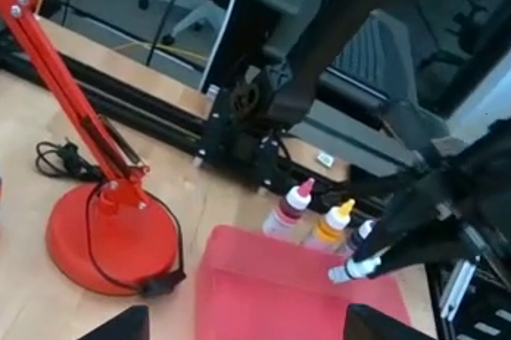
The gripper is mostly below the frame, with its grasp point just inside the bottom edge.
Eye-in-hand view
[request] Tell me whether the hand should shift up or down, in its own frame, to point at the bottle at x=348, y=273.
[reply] down
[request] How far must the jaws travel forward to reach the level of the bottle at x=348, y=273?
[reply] 26.0 centimeters
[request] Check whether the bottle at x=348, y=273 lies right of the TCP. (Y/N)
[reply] Y
